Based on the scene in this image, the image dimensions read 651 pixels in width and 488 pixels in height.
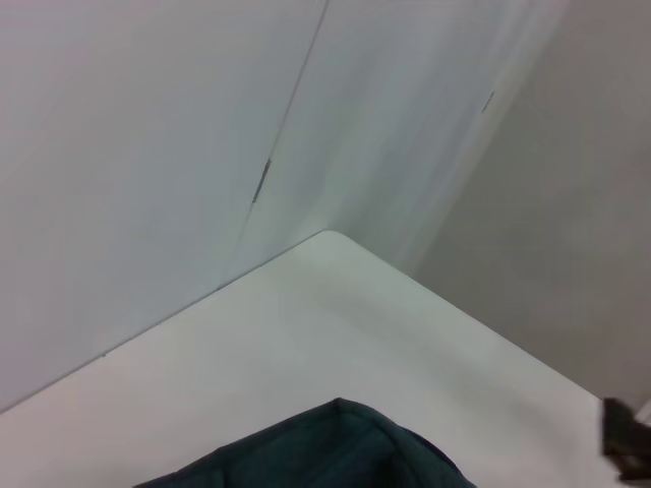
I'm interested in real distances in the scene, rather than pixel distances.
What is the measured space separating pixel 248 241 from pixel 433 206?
0.87 metres

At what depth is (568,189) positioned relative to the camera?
156.2 centimetres

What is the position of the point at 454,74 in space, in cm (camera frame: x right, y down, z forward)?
(19.0, -24.3, 87.6)

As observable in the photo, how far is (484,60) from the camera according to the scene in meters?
0.99

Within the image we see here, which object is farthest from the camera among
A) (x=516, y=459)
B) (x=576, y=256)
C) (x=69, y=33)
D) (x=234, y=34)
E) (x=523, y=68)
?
(x=576, y=256)

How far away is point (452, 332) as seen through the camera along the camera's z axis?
0.71m

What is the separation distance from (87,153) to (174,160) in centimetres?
7.9

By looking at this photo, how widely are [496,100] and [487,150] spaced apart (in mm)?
339

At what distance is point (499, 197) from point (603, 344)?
18.85 inches

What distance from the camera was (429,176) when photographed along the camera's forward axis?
45.52 inches

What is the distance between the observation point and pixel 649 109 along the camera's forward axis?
4.647 ft

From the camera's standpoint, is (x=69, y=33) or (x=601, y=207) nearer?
(x=69, y=33)

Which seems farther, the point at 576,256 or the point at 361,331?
the point at 576,256

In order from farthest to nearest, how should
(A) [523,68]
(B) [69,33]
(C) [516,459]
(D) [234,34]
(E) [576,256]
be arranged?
1. (E) [576,256]
2. (A) [523,68]
3. (C) [516,459]
4. (D) [234,34]
5. (B) [69,33]

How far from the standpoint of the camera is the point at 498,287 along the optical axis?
1746 millimetres

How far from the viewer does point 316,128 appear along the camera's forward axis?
57.9 cm

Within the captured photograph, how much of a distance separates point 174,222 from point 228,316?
0.498 feet

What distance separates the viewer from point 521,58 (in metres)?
1.25

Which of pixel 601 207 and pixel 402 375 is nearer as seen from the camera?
pixel 402 375

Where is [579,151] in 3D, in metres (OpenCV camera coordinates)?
(0.632, -0.232, 1.519)

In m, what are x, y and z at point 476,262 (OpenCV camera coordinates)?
(0.444, 0.044, 1.751)

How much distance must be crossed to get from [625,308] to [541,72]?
2.089ft

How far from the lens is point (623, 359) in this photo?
5.436ft
